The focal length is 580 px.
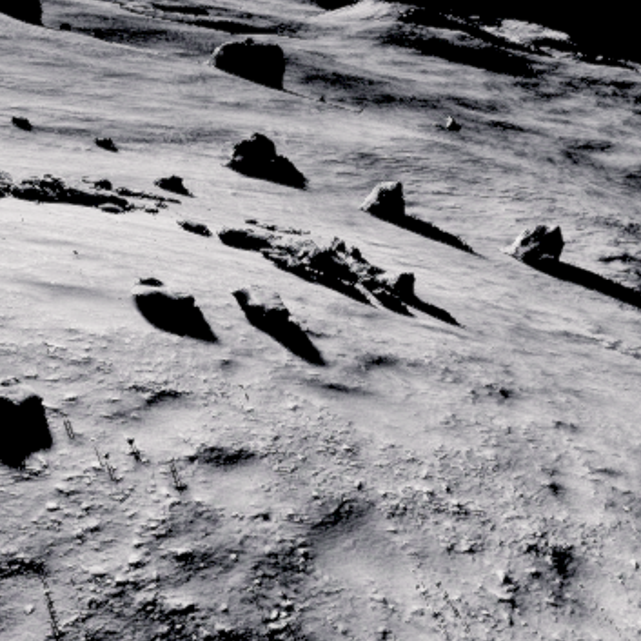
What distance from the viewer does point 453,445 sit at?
712 centimetres

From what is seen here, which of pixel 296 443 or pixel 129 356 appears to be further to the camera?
pixel 129 356

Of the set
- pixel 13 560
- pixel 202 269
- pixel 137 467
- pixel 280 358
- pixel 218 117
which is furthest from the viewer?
pixel 218 117

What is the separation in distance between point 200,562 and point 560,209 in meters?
46.2

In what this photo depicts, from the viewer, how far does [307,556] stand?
15.2 feet

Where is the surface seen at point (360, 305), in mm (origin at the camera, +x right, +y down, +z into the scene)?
(847, -367, 12366)

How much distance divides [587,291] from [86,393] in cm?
2683

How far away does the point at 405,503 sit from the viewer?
18.7ft

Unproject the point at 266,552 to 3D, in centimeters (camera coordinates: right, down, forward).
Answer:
(-40, 167, 451)

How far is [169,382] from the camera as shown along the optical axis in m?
6.38

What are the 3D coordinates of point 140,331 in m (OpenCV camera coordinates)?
(-2.26, 0.10, 7.38)

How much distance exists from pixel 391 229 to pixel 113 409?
25.7 m

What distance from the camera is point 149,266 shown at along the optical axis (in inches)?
406

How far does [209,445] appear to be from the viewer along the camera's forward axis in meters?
5.49

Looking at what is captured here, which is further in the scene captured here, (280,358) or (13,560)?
(280,358)

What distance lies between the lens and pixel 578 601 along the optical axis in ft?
17.2

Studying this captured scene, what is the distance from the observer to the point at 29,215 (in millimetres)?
12197

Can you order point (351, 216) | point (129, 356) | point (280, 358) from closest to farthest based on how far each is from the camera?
point (129, 356) < point (280, 358) < point (351, 216)

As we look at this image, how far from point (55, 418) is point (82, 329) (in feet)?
6.57

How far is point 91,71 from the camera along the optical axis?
215 ft

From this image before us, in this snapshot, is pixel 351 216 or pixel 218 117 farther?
pixel 218 117

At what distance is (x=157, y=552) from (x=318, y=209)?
27778 millimetres

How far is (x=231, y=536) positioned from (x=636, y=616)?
358 centimetres
